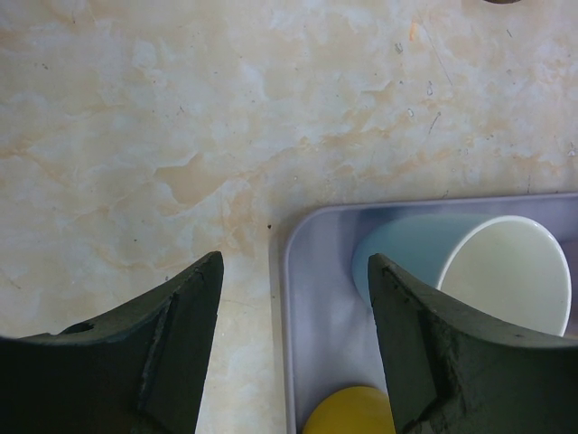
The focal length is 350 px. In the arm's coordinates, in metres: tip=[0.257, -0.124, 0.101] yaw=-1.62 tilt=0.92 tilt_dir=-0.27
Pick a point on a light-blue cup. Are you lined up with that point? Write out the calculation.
Light-blue cup: at (488, 271)
Going straight down, the gripper lands at: (260, 248)
Gap right in the image ≈ 0.124 m
Gap up in the image ≈ -0.012 m
Image right, in the arm's axes = (cos(yaw), sin(yaw)) = (cos(-1.62), sin(-1.62)) = (-0.049, -0.999)
Image up, in the arm's axes = (-sin(yaw), cos(yaw)) = (0.999, -0.049)
Move = gap right * image right + gap up * image up = 0.124 * (-0.049, -0.999) + (-0.012) * (0.999, -0.049) = (-0.018, -0.123) m
Target = tip + move = (0.257, -0.124) + (-0.018, -0.123) = (0.239, -0.247) m
Distance to move = sqrt((-0.018)^2 + (-0.123)^2) = 0.124 m
Lined up (within 0.02 m)? 0.124 >= 0.02, so no
